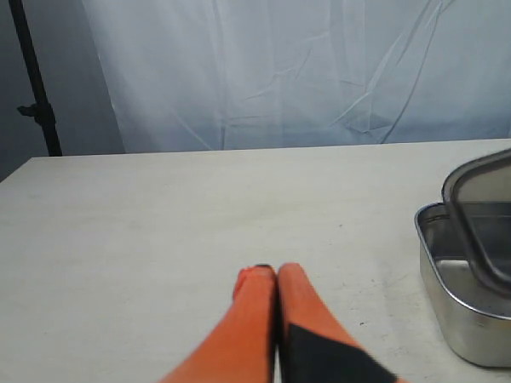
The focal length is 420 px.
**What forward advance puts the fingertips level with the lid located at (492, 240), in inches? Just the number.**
10.0

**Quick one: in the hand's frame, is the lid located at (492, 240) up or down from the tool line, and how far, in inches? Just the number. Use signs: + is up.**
-4.6

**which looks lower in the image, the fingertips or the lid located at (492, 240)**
The fingertips

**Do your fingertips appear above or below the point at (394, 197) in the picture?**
Below

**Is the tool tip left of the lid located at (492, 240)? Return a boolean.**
True

